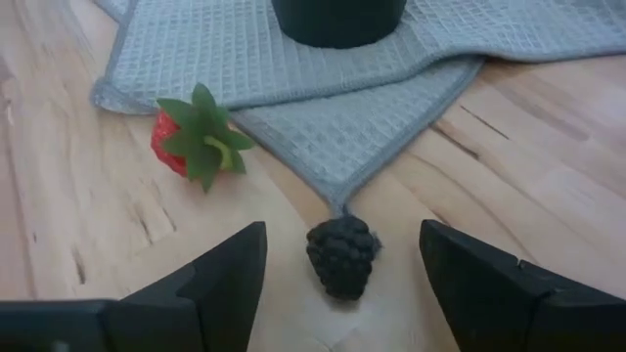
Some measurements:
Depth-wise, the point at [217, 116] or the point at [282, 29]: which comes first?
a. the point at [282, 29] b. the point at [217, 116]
b.
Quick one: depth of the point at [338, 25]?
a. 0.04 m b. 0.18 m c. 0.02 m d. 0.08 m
b.
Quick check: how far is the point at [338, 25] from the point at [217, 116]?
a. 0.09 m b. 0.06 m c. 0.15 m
a.
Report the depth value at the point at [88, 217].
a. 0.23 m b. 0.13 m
b.
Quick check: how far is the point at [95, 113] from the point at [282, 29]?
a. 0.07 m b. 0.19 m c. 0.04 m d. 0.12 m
d.
